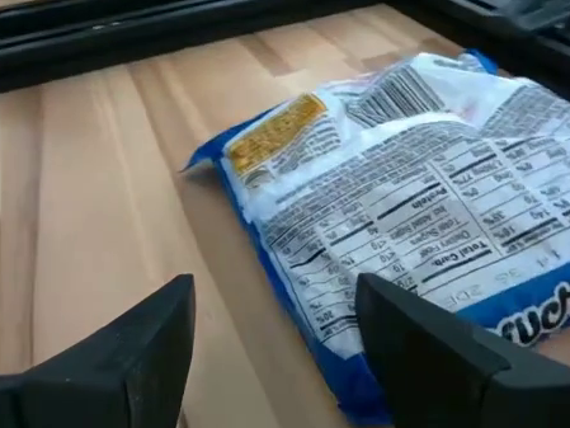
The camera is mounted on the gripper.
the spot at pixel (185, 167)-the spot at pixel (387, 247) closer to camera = spot at pixel (387, 247)
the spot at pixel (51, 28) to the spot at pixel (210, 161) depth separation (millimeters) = 73
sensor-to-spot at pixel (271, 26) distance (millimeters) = 260
